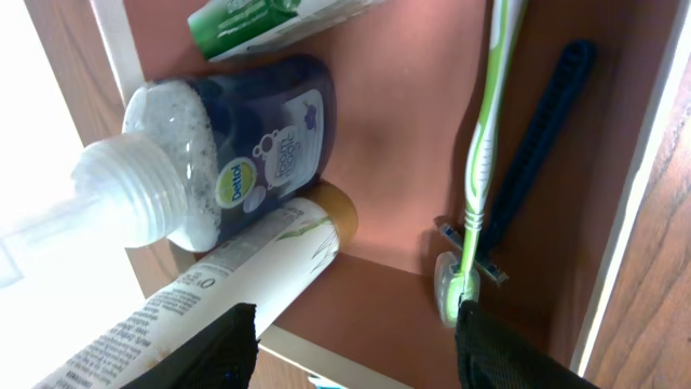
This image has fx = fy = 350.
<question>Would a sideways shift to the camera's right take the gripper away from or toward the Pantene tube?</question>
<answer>away from</answer>
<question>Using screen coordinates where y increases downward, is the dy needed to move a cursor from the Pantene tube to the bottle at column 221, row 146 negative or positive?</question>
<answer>negative</answer>
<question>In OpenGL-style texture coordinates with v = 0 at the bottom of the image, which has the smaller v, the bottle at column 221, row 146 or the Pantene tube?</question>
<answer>the Pantene tube</answer>
